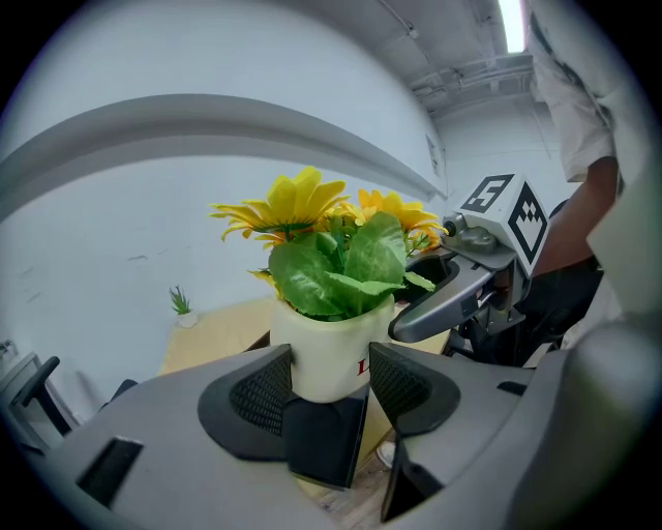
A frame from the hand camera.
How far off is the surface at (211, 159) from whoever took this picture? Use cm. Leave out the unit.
44.1
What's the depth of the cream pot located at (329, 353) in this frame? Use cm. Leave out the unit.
7.1
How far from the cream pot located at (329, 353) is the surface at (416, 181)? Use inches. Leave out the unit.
76.1
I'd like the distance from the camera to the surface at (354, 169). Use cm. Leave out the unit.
92.1
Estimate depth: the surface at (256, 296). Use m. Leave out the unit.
0.617
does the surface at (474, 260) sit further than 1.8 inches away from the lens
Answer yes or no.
yes
